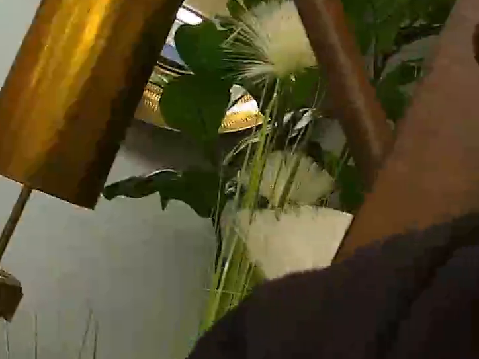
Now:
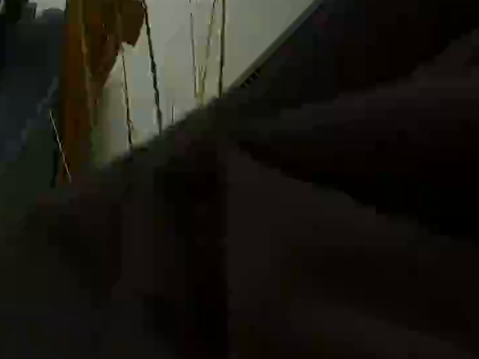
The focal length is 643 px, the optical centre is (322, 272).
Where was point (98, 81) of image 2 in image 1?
out of view
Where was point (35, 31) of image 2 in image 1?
out of view
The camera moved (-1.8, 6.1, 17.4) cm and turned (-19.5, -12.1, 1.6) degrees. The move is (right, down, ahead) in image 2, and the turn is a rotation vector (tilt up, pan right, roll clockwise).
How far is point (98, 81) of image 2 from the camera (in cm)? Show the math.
In image 1: out of view, so can't triangulate
Depth ≈ 96.6 cm
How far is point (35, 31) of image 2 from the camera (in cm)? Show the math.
In image 1: out of view, so can't triangulate
Depth ≈ 123.2 cm
